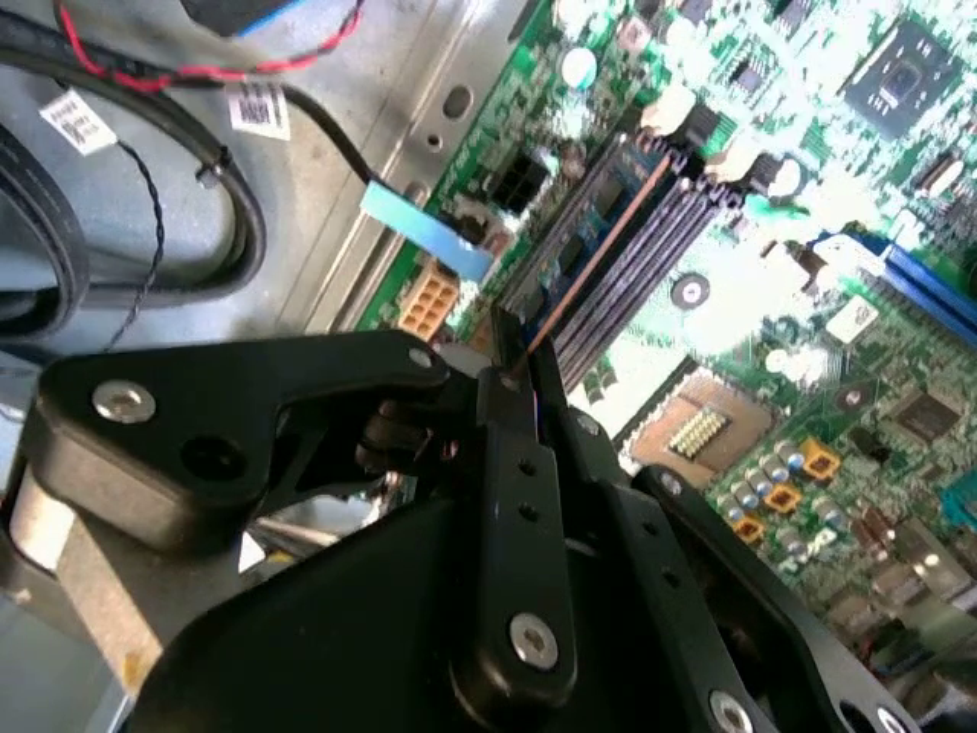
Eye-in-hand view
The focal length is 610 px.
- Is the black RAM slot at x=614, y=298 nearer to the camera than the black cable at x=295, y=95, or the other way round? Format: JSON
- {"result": "black cable"}
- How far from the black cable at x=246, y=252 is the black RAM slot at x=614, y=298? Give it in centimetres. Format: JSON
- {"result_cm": 10.9}
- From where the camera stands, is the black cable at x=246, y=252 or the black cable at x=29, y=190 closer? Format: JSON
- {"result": "black cable at x=29, y=190"}
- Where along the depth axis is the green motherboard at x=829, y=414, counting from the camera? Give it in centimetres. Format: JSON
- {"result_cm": 20.8}
